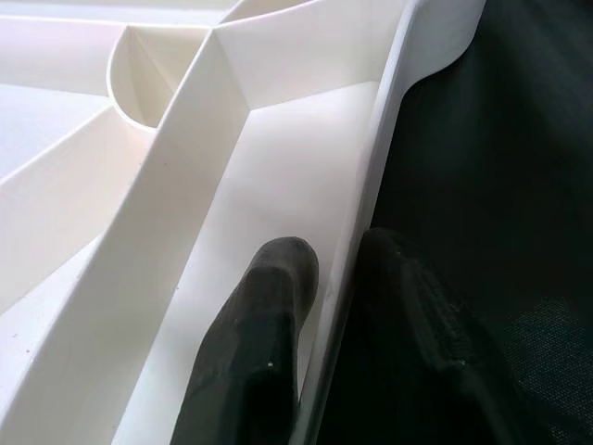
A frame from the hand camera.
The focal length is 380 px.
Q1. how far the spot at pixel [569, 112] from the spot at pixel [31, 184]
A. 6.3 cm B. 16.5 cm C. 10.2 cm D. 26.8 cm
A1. B. 16.5 cm

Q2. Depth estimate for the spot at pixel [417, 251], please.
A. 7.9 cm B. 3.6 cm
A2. A. 7.9 cm

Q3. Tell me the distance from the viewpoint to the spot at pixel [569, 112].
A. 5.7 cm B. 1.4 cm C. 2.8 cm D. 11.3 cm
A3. D. 11.3 cm

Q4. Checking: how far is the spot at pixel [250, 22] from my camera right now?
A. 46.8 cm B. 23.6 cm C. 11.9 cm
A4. C. 11.9 cm

